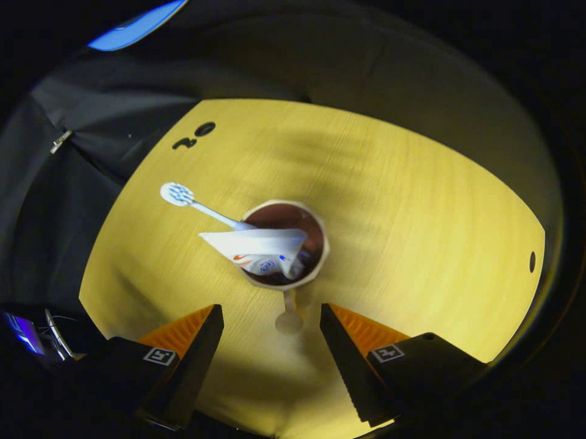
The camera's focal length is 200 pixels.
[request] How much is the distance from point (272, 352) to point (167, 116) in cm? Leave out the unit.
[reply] 72.1
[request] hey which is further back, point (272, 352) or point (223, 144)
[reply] point (223, 144)
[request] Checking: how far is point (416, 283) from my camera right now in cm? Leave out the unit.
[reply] 20.7
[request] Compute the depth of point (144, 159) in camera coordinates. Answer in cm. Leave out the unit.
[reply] 37.6
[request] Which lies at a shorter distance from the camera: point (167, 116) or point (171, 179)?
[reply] point (171, 179)
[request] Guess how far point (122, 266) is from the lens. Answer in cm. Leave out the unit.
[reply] 28.5
